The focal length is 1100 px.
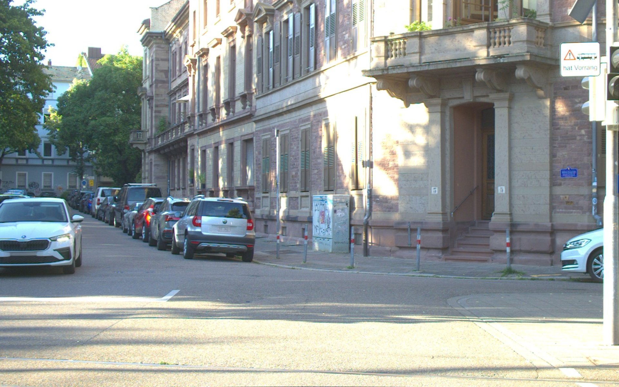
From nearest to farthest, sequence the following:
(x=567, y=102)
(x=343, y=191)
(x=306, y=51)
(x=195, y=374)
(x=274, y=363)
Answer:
(x=195, y=374), (x=274, y=363), (x=567, y=102), (x=343, y=191), (x=306, y=51)

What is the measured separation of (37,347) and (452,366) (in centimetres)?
412

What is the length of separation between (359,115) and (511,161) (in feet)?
20.1

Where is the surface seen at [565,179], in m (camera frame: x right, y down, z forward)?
(5.93, -0.24, 25.33)

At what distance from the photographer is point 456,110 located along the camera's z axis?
89.9ft

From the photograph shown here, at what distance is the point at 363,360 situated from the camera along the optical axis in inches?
400

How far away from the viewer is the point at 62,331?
484 inches

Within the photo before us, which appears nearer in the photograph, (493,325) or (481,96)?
(493,325)

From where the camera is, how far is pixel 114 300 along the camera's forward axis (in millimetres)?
16165

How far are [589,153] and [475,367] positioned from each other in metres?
15.9

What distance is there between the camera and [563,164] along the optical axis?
2534 centimetres

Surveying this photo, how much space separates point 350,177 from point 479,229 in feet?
17.1

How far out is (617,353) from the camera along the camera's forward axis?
10866mm

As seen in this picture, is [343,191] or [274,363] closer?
[274,363]

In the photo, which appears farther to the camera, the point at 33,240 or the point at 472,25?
the point at 472,25

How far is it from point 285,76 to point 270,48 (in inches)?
90.4

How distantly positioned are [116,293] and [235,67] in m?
32.7

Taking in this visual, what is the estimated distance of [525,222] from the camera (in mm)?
25894

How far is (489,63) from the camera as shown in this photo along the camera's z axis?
25.2 m

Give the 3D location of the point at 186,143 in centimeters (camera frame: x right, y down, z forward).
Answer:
(-695, -264, 6366)

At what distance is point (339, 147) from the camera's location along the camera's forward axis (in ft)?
109

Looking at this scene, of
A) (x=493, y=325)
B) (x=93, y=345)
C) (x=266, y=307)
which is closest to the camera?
(x=93, y=345)

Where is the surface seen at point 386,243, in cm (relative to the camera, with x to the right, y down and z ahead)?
(208, 141, 2896)
